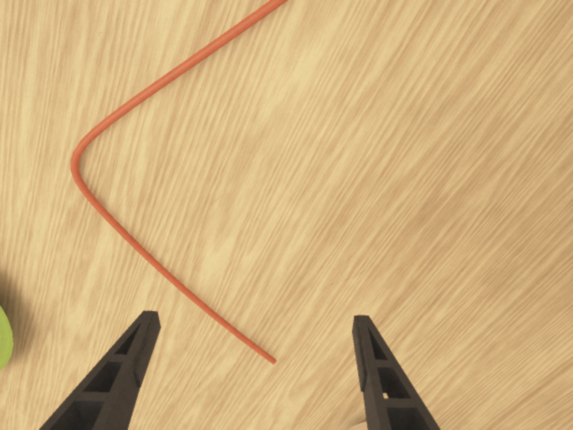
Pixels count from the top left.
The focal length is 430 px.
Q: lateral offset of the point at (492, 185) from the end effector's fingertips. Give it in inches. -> right by 5.1
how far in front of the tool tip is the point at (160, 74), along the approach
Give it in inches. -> 5.0
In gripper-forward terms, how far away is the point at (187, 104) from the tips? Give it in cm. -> 12.5
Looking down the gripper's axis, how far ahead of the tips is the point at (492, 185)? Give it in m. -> 0.118
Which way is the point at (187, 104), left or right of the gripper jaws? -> left
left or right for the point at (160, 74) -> left
